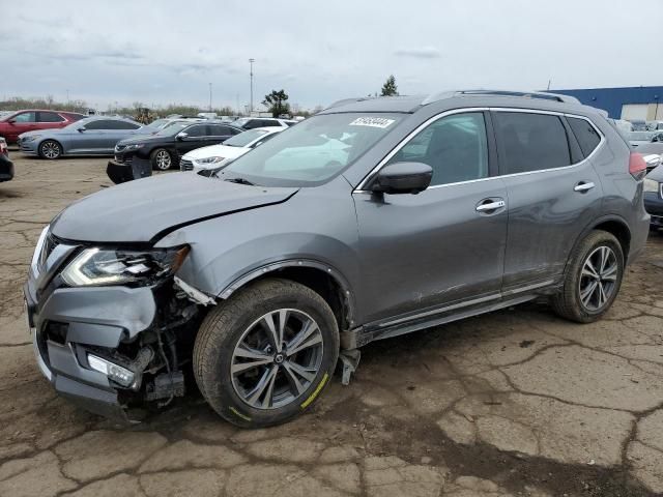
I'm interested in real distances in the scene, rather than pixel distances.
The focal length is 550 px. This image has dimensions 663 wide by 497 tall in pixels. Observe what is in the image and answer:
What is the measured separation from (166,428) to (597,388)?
258 centimetres

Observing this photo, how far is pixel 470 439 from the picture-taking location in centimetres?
287

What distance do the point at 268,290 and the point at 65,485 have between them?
127 centimetres

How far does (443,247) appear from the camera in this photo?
332cm

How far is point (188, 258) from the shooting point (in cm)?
257

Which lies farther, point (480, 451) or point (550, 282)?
point (550, 282)

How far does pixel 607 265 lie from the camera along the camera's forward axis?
4430mm

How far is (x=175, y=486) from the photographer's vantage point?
2492 millimetres

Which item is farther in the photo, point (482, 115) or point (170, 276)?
point (482, 115)

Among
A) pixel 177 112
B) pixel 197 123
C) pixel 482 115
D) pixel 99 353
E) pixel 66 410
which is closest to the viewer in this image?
pixel 99 353

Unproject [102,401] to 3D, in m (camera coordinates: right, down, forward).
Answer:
(-1.05, 0.70, 2.51)

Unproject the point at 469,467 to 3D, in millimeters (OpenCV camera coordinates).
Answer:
(663, 1051, 2643)

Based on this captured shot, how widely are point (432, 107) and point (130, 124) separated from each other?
1776 centimetres

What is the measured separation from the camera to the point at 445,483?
2529mm

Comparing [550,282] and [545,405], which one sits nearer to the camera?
[545,405]

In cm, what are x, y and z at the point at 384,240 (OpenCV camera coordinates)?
(30, -4, 309)

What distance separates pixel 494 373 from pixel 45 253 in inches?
110

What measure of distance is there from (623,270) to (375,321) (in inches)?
99.4

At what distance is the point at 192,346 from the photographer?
2852 millimetres

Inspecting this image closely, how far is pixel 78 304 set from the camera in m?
2.52

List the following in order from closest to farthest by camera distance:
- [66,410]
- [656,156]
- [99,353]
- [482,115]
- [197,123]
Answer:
1. [99,353]
2. [66,410]
3. [482,115]
4. [656,156]
5. [197,123]

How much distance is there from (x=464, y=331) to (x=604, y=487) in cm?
182

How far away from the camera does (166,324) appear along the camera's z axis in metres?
2.64
